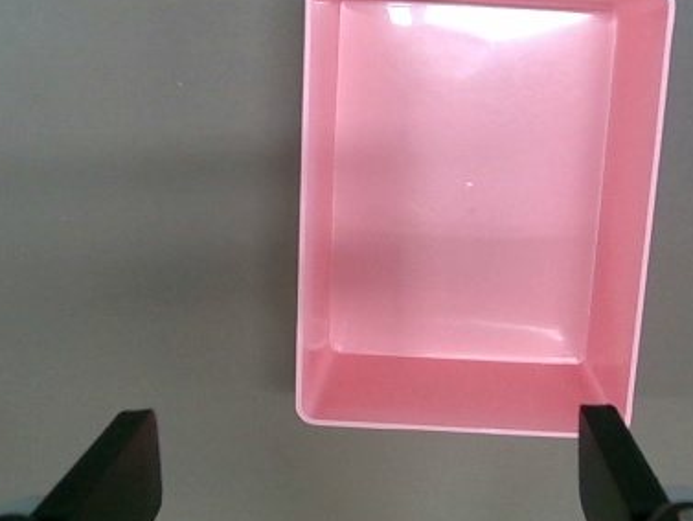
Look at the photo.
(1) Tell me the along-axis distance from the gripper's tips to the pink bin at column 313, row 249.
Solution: Roughly 35.8 cm.
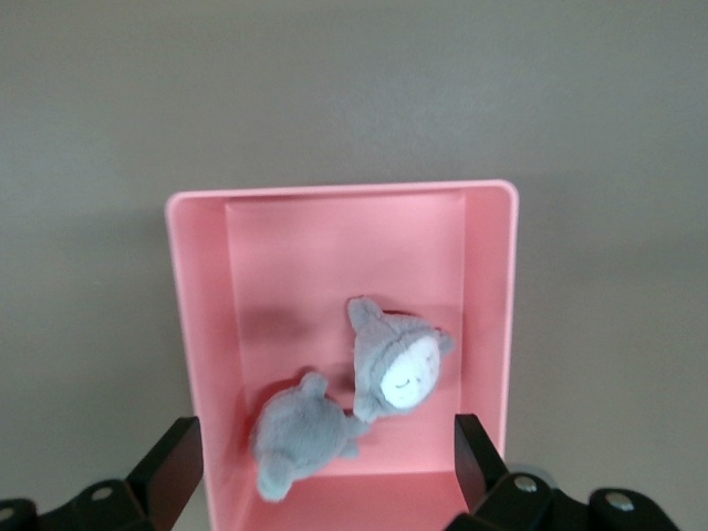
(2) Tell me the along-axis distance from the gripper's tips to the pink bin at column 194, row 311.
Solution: Roughly 16.7 cm.
